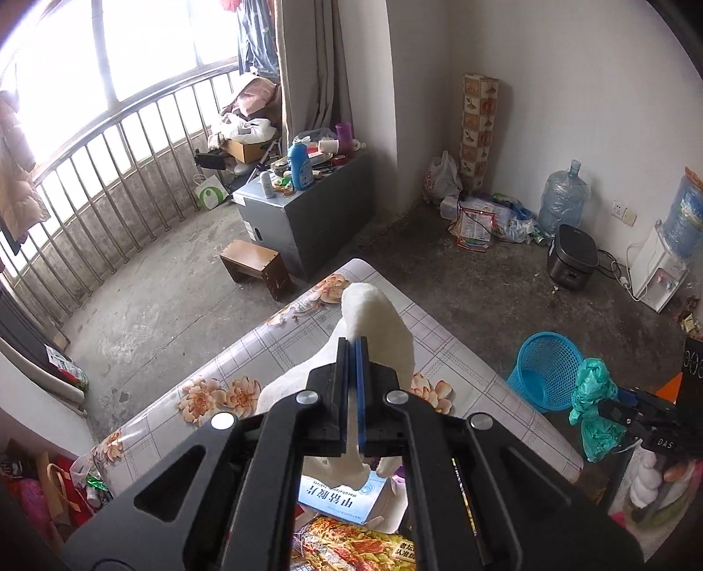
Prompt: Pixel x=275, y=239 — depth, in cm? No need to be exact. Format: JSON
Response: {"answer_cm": 112}

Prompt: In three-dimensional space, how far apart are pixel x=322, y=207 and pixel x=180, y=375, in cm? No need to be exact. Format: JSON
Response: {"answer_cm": 95}

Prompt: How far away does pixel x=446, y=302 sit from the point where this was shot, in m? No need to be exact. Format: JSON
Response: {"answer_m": 1.07}

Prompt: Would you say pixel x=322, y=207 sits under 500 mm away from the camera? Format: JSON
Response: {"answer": false}

